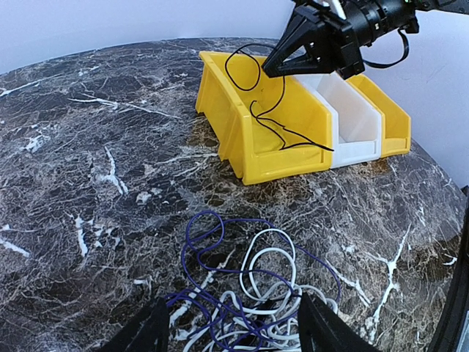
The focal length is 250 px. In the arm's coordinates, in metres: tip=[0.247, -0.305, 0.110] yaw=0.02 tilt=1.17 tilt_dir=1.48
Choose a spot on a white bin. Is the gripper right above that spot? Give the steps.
White bin: at (357, 122)
Spot straight below the gripper: (199, 335)
Offset right in the picture ≈ 0.217 m
Offset up in the picture ≈ 0.278 m
Picture right, in the arm's axes = (cos(yaw), sin(yaw)) = (cos(0.02), sin(0.02)) = (1.000, 0.020)
Picture up, in the arm's axes = (-sin(yaw), cos(yaw)) = (-0.020, 1.000)
Move = offset right × picture right + offset up × picture up = 0.217 × (1.000, 0.020) + 0.278 × (-0.020, 1.000) = (0.211, 0.282) m
Target = tip + move = (0.247, -0.305) + (0.211, 0.282) = (0.458, -0.023) m
Distance to move = √(0.211² + 0.282²) = 0.352 m
Lined up (within 0.02 m)? 0.352 ≥ 0.02, so no
